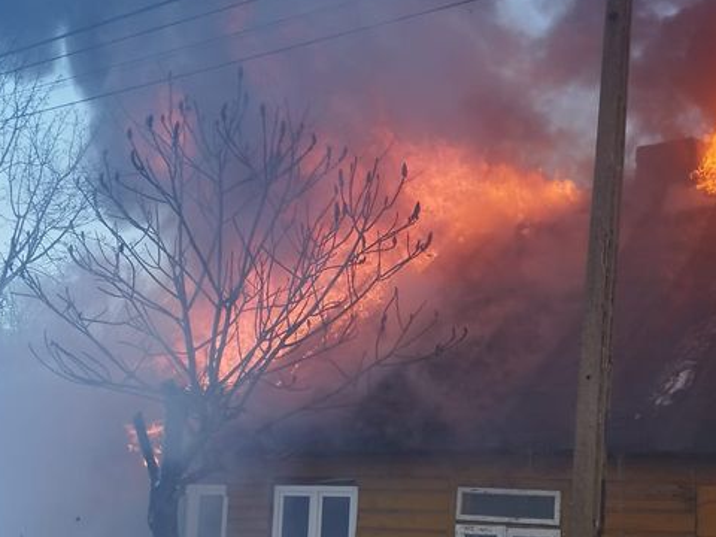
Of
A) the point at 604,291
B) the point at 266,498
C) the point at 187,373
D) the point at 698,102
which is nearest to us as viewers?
the point at 604,291

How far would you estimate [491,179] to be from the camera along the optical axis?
54.9ft

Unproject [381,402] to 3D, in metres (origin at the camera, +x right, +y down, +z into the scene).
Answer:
(0.28, 1.60, 13.69)

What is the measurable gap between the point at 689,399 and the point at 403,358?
3586 mm

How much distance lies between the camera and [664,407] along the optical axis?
38.2ft

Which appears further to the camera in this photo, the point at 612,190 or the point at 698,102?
the point at 698,102

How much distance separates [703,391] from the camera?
11656mm

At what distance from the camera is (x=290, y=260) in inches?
544

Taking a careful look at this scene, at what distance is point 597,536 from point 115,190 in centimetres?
932

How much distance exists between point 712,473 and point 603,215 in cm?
420

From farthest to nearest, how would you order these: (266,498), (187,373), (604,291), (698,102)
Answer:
1. (698,102)
2. (266,498)
3. (187,373)
4. (604,291)

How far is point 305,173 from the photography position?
14984mm

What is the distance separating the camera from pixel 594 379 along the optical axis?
8.05 meters

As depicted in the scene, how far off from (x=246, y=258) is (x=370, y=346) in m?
3.06

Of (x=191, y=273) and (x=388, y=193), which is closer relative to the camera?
(x=191, y=273)

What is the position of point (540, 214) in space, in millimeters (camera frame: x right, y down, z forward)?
(2539, -736, 16085)

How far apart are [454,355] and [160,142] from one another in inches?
168

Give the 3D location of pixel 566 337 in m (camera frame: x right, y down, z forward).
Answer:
(2.48, 0.83, 13.62)

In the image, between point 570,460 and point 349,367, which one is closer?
point 570,460

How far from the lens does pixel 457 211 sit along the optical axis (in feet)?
53.6

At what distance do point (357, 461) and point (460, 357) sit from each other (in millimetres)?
1790

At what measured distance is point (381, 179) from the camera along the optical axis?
51.1 ft

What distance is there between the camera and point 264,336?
36.8 ft
